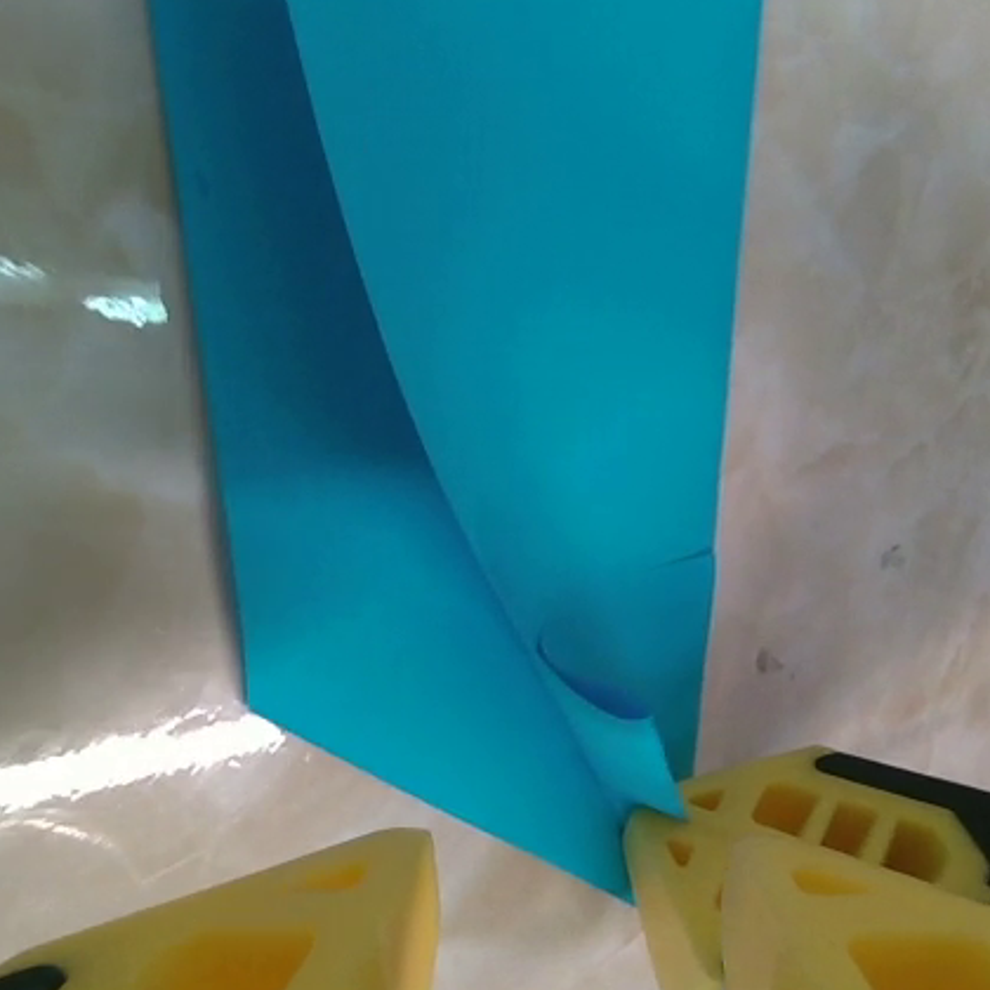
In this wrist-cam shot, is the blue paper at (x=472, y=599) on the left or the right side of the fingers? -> To reach the blue paper at (x=472, y=599), the hand has to go left.
